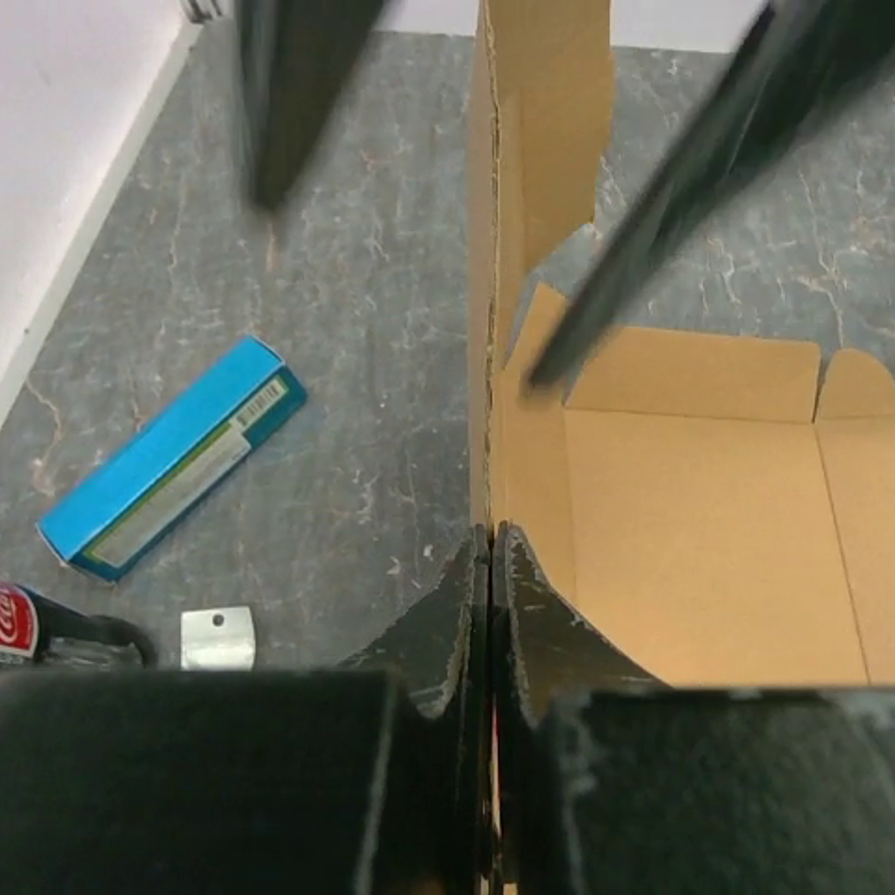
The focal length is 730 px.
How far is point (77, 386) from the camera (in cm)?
56.5
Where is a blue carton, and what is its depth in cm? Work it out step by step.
Pixel: (148, 485)
Edges: (66, 561), (280, 359)
Size in pixels = √((280 − 66)² + (561 − 359)²) = 294 px
Actual size ≈ 18.5 cm
Depth = focal length × actual size / size in pixels = 730 × 18.5 / 294 = 45.9 cm
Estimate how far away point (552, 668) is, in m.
0.078
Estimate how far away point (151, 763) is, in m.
0.031
